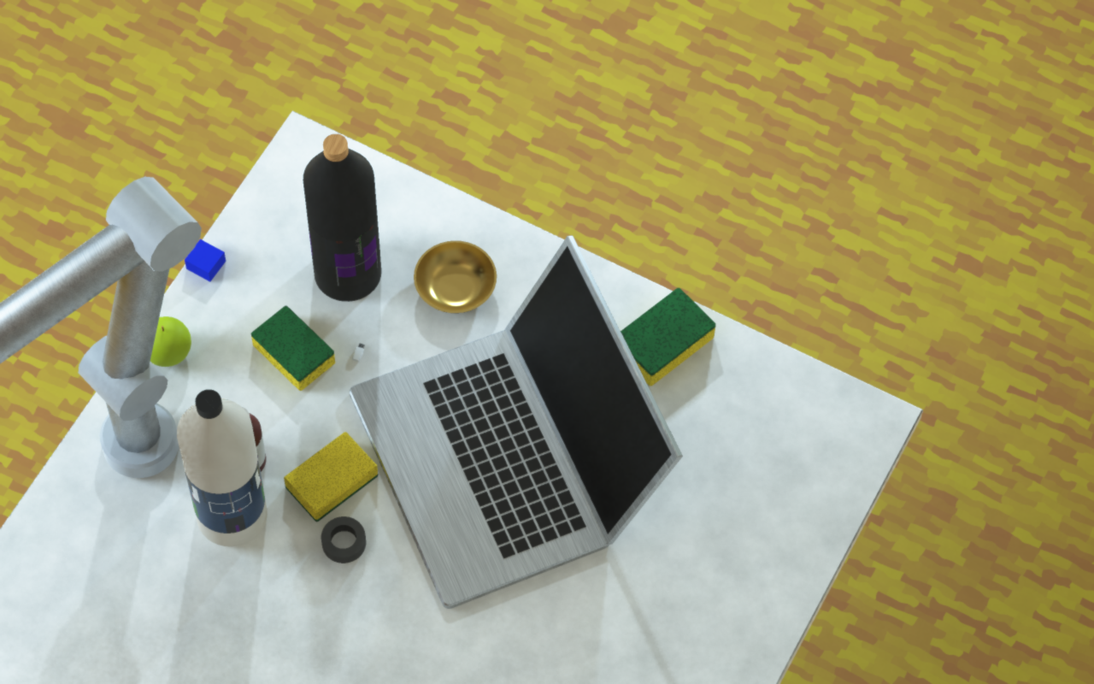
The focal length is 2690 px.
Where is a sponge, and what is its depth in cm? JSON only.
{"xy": [667, 335], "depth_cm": 343.0}
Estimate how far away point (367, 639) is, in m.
3.266
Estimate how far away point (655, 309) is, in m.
3.448
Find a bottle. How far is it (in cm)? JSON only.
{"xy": [222, 469], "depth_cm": 312.9}
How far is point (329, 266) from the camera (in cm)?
341.2
